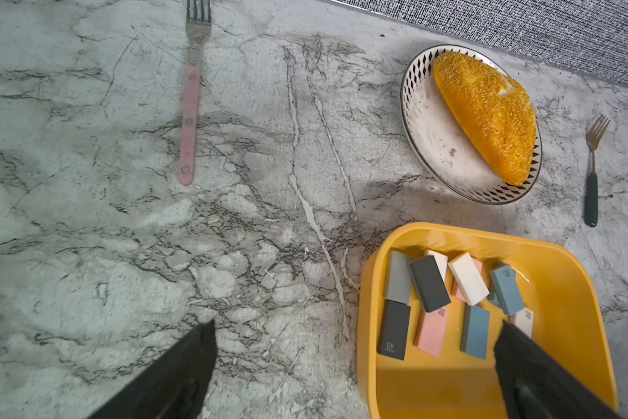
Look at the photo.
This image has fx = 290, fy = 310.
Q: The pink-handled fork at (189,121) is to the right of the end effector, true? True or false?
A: false
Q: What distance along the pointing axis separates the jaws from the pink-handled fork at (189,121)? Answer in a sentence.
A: The pink-handled fork at (189,121) is 20.1 cm ahead.
